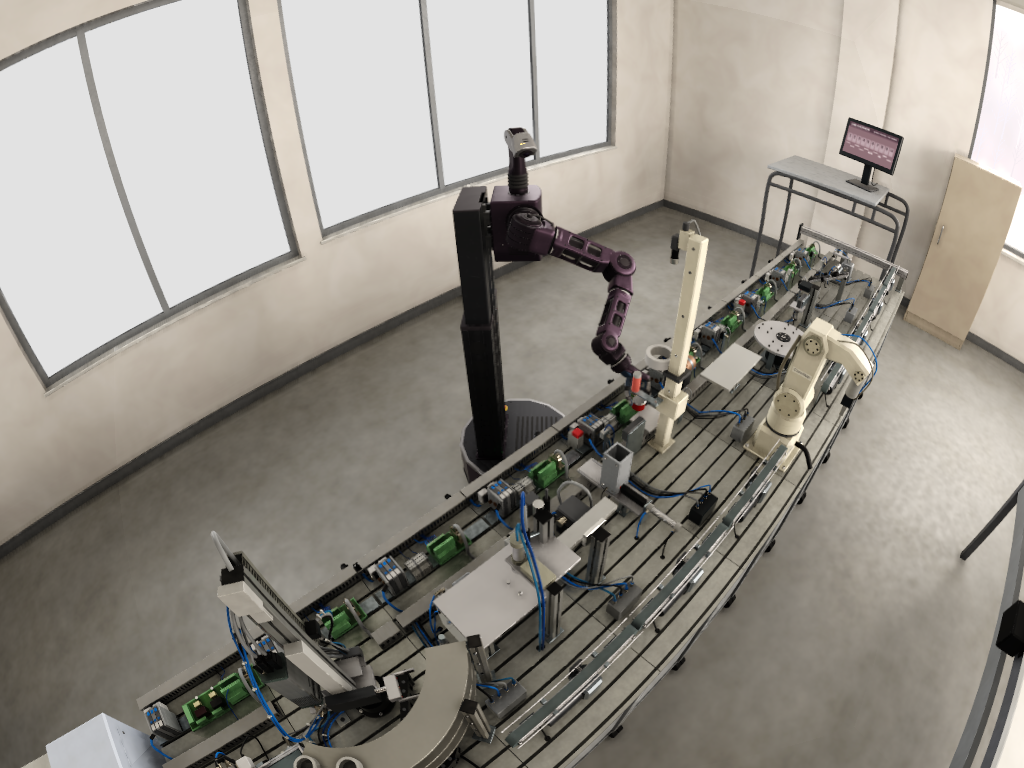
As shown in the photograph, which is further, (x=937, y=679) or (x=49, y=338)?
(x=49, y=338)

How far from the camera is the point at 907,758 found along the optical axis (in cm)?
112.7

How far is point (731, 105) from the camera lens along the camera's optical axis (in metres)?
3.87

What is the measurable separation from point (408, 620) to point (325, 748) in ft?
1.36

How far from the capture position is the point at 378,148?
9.139 feet

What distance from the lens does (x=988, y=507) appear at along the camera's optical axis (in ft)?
6.24

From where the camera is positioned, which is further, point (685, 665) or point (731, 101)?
point (731, 101)

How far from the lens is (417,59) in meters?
2.63

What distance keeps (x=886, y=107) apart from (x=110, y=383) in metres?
5.63

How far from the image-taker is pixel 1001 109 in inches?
142.33

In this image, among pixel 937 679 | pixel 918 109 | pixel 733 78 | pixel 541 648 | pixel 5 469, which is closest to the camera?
pixel 541 648

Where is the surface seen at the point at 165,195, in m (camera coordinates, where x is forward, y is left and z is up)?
(2.049, 1.774, 0.965)

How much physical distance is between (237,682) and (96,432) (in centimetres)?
223.6

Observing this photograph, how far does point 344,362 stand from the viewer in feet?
10.41

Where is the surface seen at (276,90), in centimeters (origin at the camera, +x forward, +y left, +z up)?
(212.5, 122.0, 152.0)

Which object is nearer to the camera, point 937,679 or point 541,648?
point 541,648

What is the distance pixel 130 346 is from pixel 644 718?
2.96m

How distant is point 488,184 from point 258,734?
133.99 inches

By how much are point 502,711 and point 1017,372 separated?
4.69 m

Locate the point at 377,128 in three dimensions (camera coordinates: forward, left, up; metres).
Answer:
(2.710, 0.808, 1.536)

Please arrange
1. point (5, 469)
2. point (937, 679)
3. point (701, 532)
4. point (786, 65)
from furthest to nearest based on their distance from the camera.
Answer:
1. point (786, 65)
2. point (5, 469)
3. point (937, 679)
4. point (701, 532)

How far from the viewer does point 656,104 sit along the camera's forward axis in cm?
420.7

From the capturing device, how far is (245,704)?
89.3 cm
